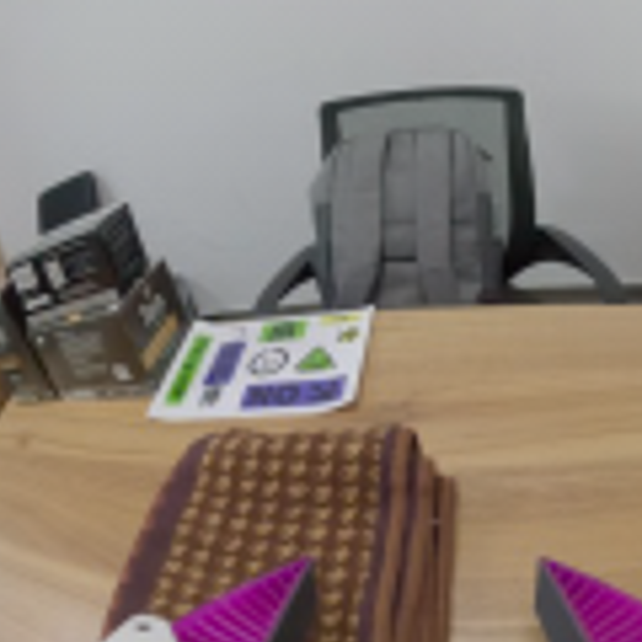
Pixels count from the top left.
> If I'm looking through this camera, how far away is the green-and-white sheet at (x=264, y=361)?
About 423 mm
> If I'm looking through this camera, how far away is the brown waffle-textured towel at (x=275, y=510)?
About 248 mm
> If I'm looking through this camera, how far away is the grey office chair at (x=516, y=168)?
About 823 mm
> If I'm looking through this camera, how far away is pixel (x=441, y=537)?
About 223 mm
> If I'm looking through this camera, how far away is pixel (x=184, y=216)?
About 1651 mm
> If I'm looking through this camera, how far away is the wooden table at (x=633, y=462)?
About 242 mm
